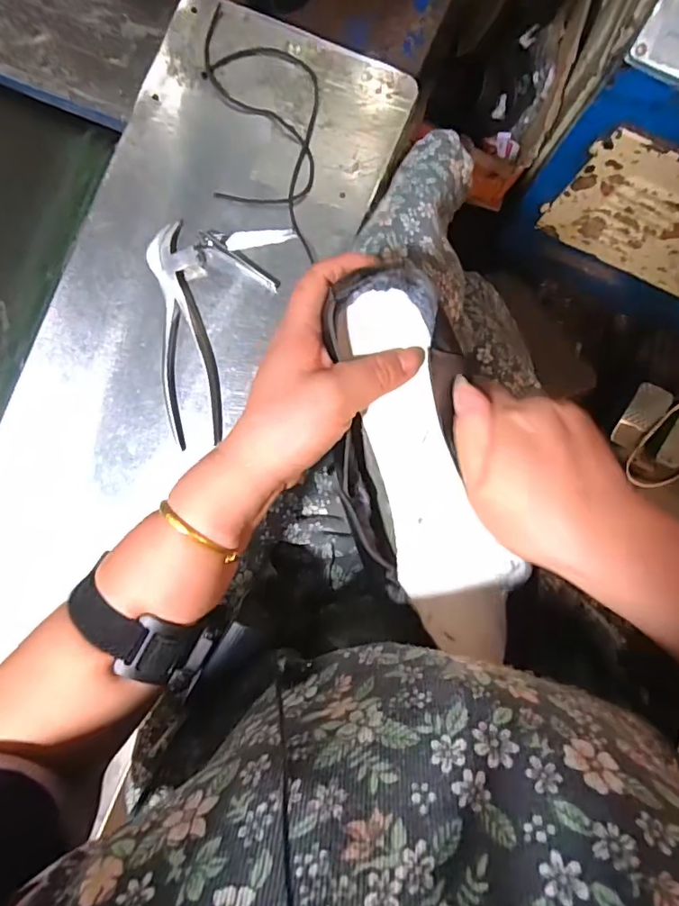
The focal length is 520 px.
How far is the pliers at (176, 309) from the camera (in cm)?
45.6
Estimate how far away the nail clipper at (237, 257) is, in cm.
46.0
